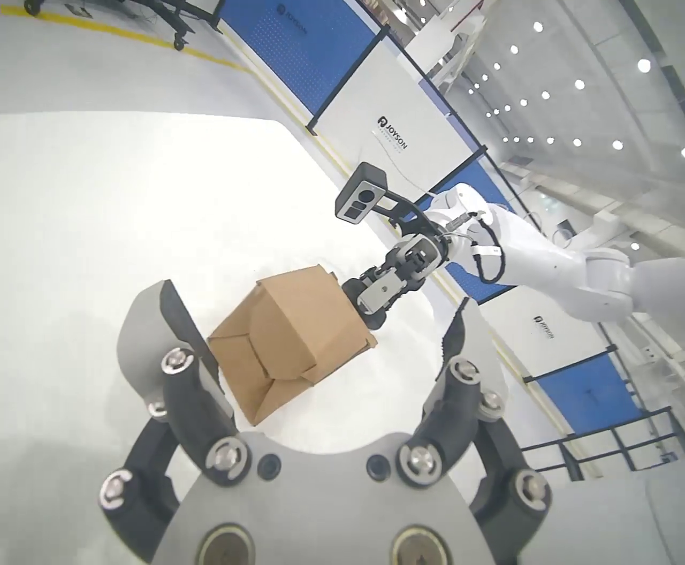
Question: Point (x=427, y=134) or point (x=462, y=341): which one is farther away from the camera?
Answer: point (x=427, y=134)

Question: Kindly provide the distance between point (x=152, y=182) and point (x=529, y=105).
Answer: about 23.0 ft

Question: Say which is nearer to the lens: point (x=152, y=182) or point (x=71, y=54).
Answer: point (x=152, y=182)

